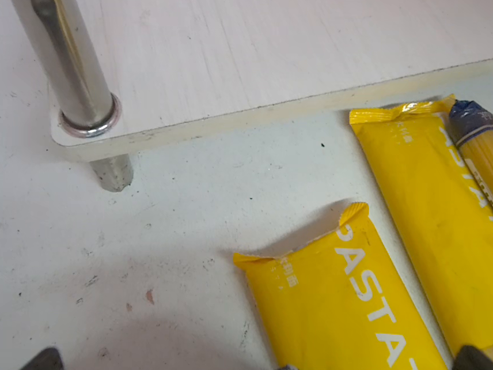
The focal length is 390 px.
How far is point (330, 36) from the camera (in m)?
0.26
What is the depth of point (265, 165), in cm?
27.8
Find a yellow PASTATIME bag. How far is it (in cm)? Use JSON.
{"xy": [491, 307], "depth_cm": 21.0}
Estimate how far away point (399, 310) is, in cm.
21.0
